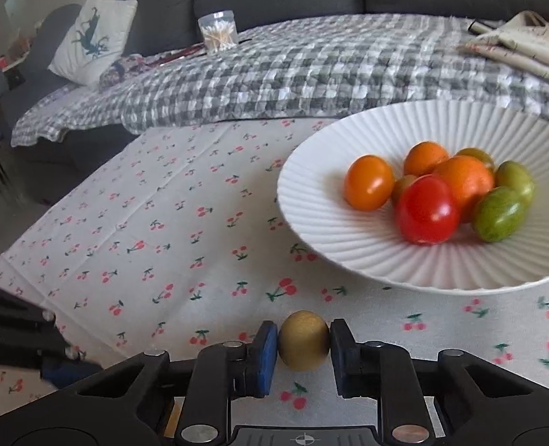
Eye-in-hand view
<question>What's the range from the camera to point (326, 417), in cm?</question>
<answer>around 14.1 cm</answer>
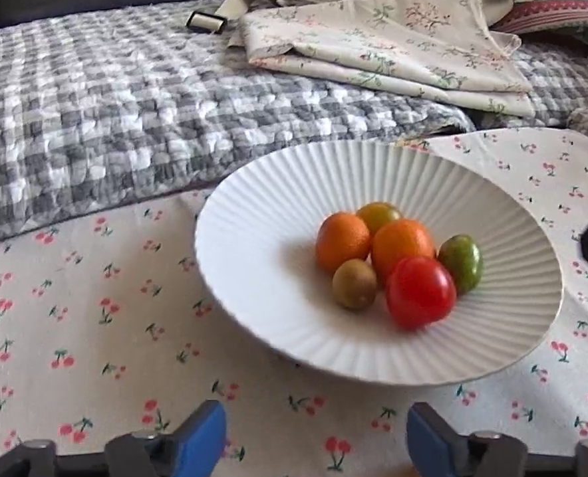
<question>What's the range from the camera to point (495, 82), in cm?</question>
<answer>around 47.4 cm</answer>
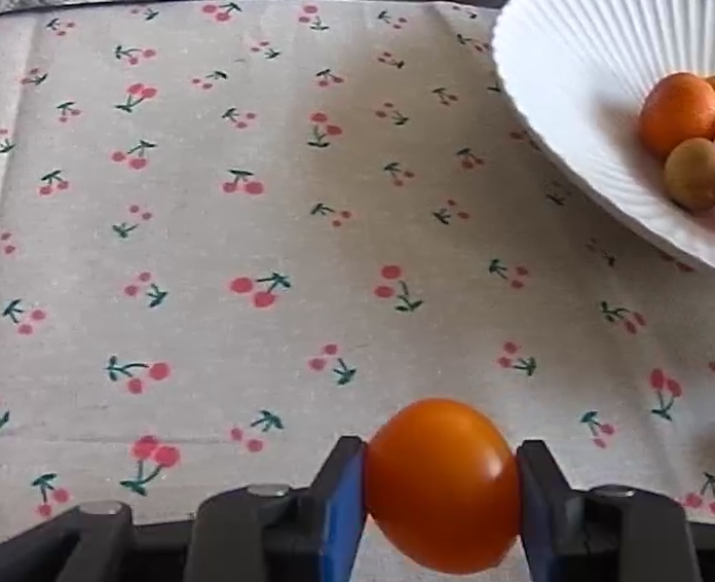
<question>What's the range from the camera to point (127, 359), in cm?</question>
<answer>around 21.2 cm</answer>
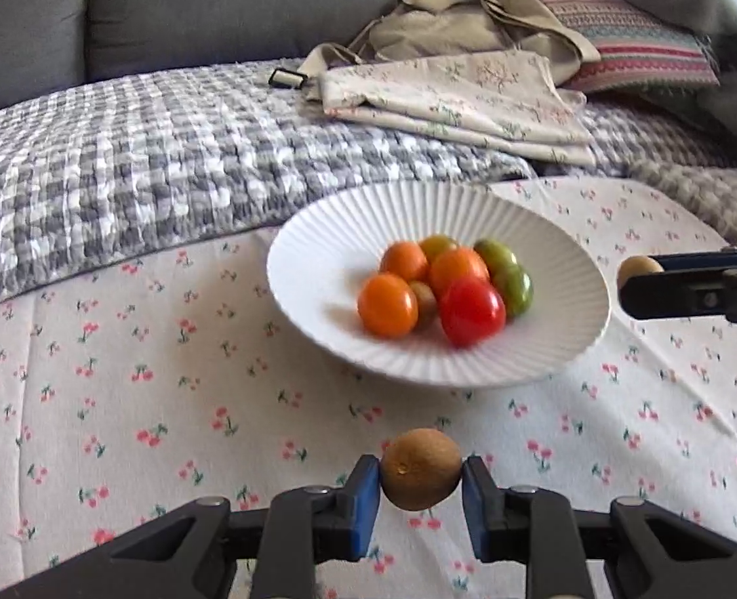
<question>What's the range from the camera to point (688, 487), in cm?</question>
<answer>around 20.9 cm</answer>
